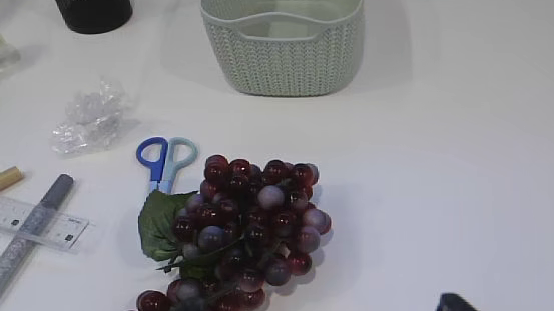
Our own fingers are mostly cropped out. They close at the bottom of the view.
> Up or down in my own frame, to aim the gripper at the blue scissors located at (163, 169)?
down
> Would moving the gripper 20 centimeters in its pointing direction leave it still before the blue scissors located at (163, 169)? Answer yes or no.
yes
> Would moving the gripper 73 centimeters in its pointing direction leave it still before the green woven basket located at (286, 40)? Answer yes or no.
no
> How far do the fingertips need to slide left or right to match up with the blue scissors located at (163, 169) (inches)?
5.3 inches left
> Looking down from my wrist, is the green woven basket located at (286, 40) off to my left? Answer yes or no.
yes
